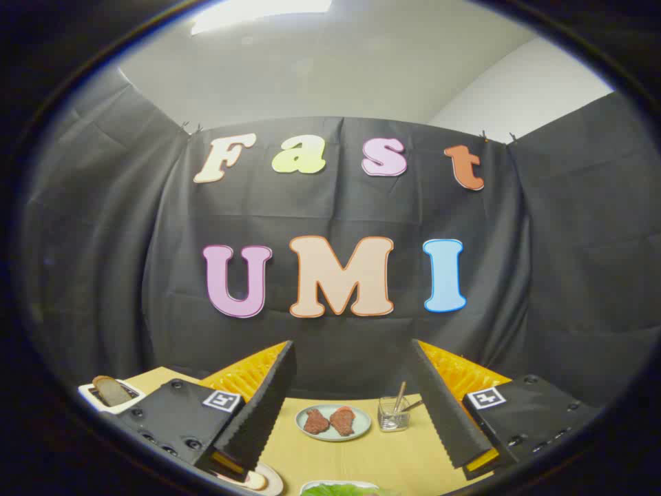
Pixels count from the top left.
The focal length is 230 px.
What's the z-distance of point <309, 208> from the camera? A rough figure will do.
79 cm
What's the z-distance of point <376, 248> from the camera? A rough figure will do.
73 cm
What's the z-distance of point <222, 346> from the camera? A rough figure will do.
72 cm
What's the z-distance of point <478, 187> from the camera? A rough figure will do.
75 cm
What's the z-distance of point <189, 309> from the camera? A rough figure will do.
75 cm
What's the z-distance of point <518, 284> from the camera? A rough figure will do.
63 cm
